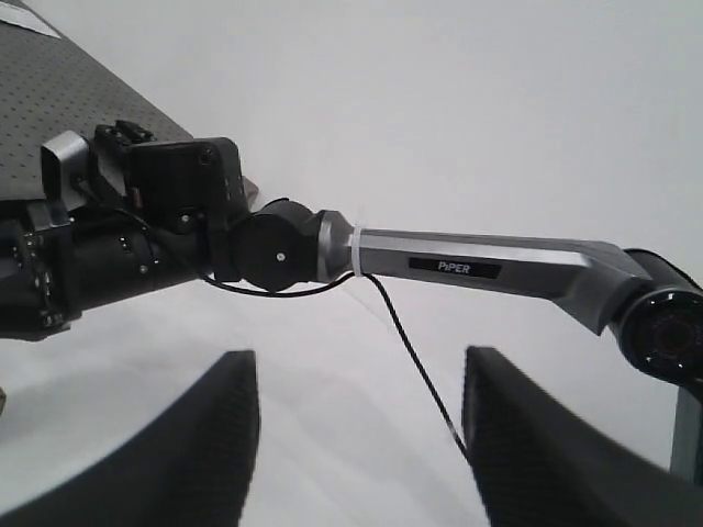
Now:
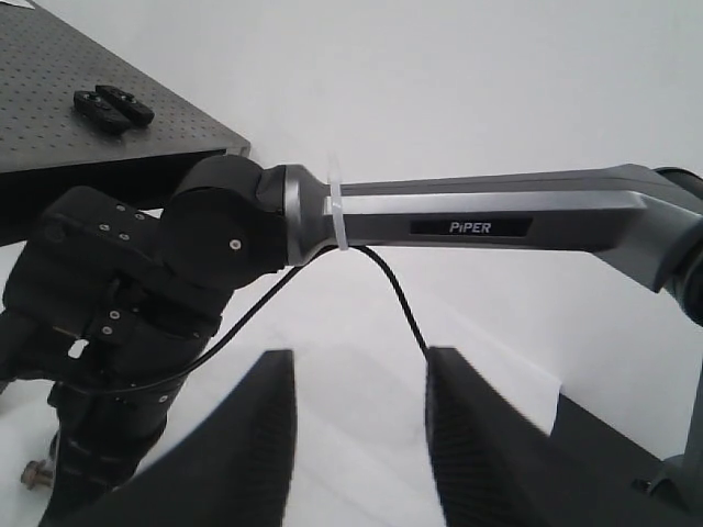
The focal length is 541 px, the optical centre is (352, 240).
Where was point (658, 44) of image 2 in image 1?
[658, 138]
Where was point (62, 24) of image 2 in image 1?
[85, 56]
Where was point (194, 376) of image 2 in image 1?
hidden
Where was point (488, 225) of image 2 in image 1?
moved
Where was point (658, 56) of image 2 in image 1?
[657, 149]
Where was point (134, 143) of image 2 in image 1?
hidden
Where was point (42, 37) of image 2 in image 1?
[66, 68]
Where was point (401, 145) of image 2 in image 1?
[406, 205]
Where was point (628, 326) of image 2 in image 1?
[616, 404]
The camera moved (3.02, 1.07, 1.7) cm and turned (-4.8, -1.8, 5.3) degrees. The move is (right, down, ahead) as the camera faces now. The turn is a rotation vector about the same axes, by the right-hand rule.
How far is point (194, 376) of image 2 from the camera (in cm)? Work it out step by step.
Match in image 1: hidden, so can't triangulate
Estimated depth ≈ 53.4 cm
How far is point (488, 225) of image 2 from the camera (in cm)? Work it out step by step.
Match in image 1: it moved, so can't triangulate
Estimated depth ≈ 27.8 cm
